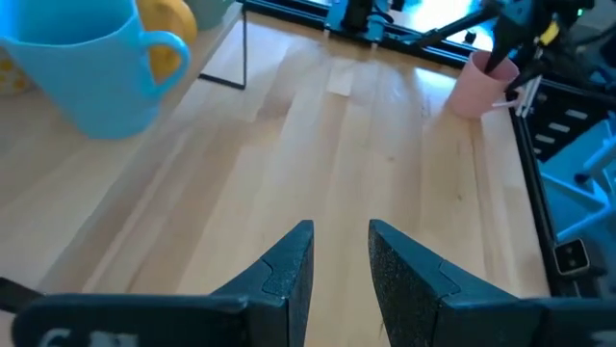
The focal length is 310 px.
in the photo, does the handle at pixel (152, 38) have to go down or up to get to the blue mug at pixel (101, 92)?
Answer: down
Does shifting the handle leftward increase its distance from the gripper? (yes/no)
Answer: yes
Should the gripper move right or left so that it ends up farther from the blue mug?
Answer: right
